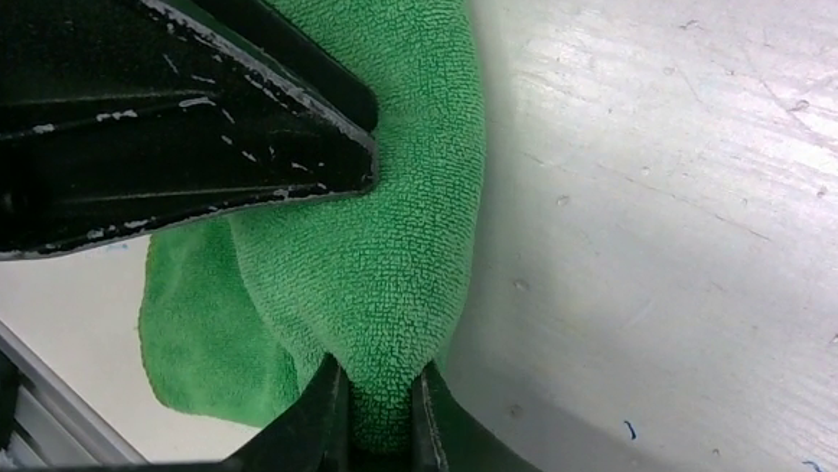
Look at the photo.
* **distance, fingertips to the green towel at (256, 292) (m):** 0.038
